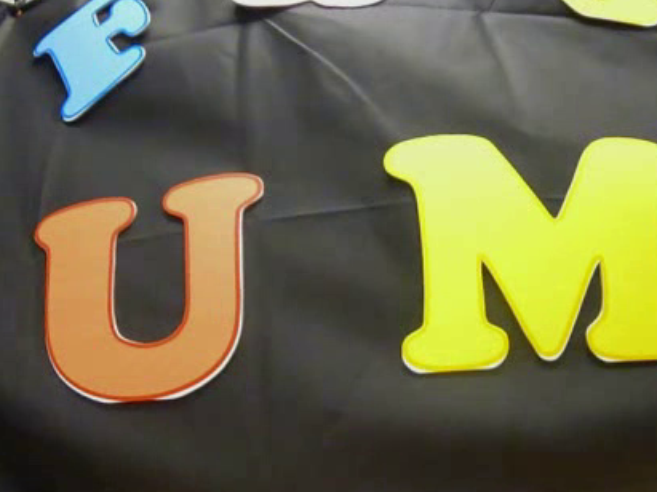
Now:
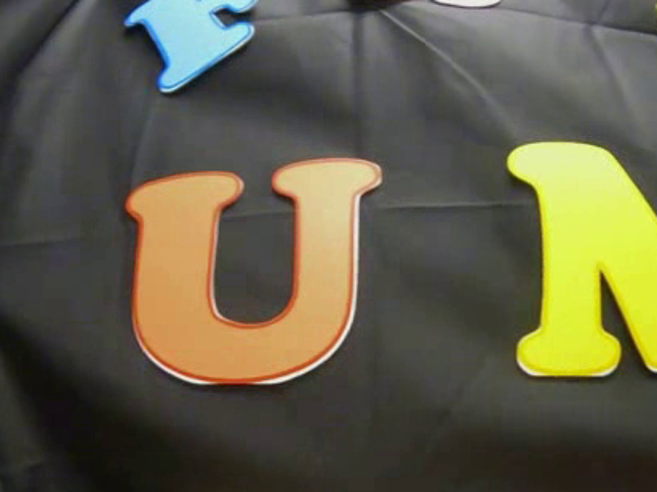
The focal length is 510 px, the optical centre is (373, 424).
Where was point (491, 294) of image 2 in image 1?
[376, 295]
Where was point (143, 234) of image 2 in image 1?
[50, 262]
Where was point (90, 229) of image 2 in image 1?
[5, 261]
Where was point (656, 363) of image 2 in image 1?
[548, 351]
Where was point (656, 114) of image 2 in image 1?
[545, 97]
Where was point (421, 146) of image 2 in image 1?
[302, 153]
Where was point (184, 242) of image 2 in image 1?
[86, 267]
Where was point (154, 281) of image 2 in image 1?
[62, 308]
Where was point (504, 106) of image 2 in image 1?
[382, 104]
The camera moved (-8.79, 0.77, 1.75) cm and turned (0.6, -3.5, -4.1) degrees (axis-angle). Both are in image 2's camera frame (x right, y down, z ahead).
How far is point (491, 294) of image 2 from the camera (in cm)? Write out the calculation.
In image 1: (376, 295)
Lens distortion: too large to triangulate
Depth ≈ 55.1 cm
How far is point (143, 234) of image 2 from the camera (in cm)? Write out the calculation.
In image 1: (50, 262)
Lens distortion: too large to triangulate
Depth ≈ 60.1 cm
